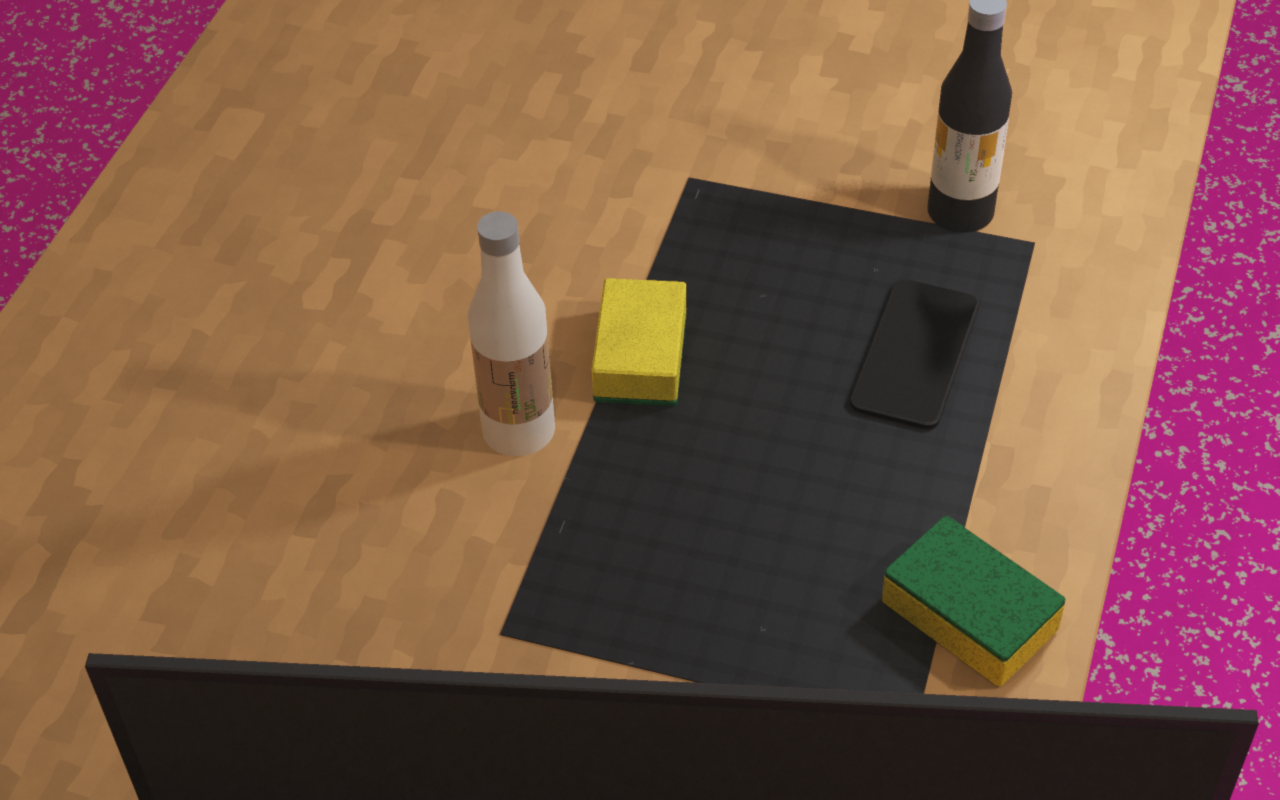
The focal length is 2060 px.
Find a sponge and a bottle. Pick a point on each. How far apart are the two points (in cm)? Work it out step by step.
Sponge: pixel (639, 342), depth ~ 169.1 cm
Bottle: pixel (509, 345), depth ~ 156.8 cm
Difference across the image ~ 9.9 cm
Depth difference = 169.1 - 156.8 = 12.3 cm
Straight-line distance = sqrt(difference across the image**2 + depth difference**2) = sqrt(9.9**2 + 12.3**2) = 15.8 cm
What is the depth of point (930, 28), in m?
2.012
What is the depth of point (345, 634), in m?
1.557
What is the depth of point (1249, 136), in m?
2.982
